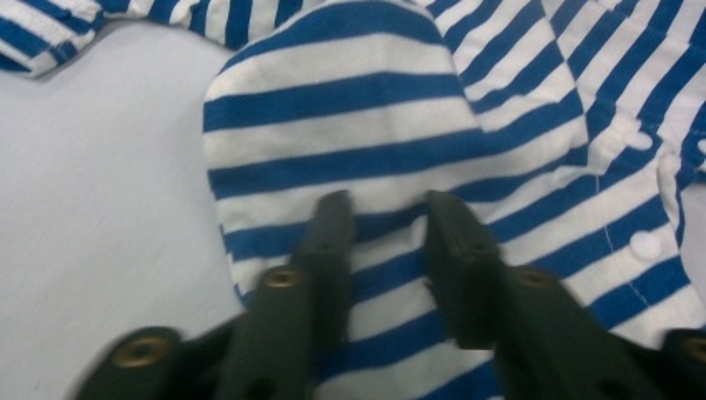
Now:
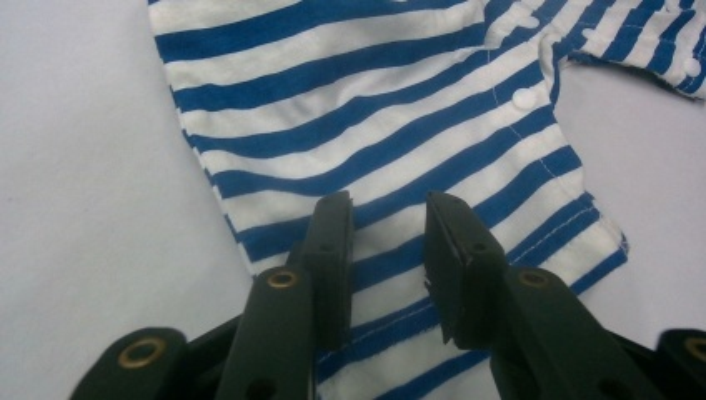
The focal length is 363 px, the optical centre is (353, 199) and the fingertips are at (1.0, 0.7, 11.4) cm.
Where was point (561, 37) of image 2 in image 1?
[679, 157]
